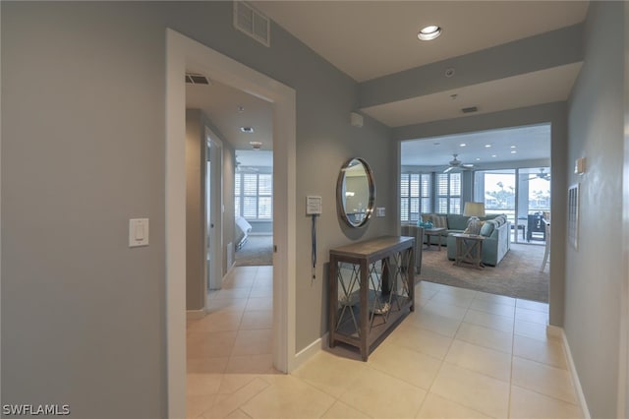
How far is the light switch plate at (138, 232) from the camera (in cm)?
125.4
